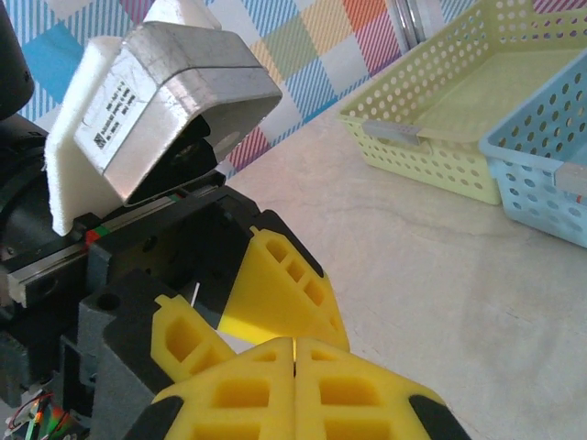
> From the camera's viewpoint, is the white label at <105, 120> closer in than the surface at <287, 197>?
Yes.
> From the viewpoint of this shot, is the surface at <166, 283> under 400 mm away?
Yes.
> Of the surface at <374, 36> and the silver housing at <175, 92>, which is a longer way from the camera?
The surface at <374, 36> is further away.
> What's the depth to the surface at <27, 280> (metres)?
The depth is 0.097 m.
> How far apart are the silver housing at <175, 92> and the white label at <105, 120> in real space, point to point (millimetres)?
Around 24 mm, point to point.
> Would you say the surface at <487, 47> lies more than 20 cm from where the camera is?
Yes.
